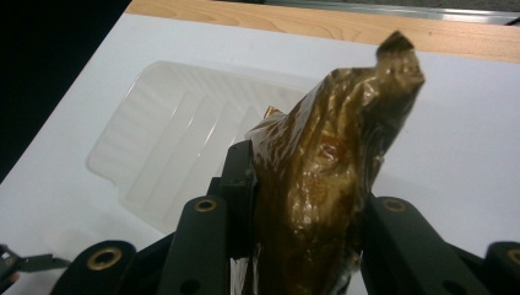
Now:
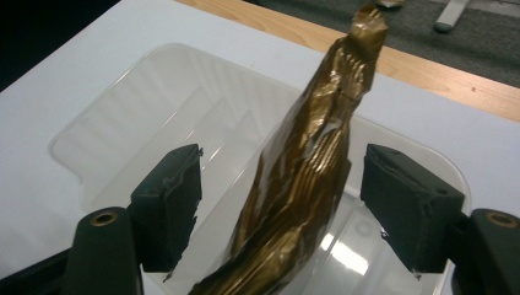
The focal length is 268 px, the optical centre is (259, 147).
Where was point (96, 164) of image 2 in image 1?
[122, 169]
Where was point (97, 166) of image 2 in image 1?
[124, 171]
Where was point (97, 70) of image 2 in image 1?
[108, 94]
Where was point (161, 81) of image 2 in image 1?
[156, 94]
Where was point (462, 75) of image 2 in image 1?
[420, 23]
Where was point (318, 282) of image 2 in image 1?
hidden
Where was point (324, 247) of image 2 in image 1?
hidden
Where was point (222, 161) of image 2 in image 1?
[217, 146]
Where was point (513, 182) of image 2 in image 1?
[464, 111]
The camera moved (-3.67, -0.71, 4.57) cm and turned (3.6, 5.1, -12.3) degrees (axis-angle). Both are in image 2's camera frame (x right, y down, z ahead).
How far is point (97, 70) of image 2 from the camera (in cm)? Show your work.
Match in image 1: (108, 94)
Lens distortion: small
With the camera's turn undone = (108, 94) rotated by (-3.6, -5.1, 12.3) degrees = (91, 74)
Parallax in x = 91 - 97 = -6 px, too small to triangulate
Depth ≈ 35.9 cm
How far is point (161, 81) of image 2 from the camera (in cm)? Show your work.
Match in image 1: (156, 94)
Lens distortion: small
With the camera's turn undone = (156, 94) rotated by (-3.6, -5.1, 12.3) degrees = (142, 86)
Parallax in x = 142 - 161 = -19 px
Pixels from centre = 142 - 259 = -117 px
Depth = (focal length * move right - pixels from centre * move ahead) / parallax = (268 * (-3.67) - (-117) * 4.57) / (-19) = (-983.56 - (-534.69)) / (-19) = -448.87 / (-19) = 23.6 cm
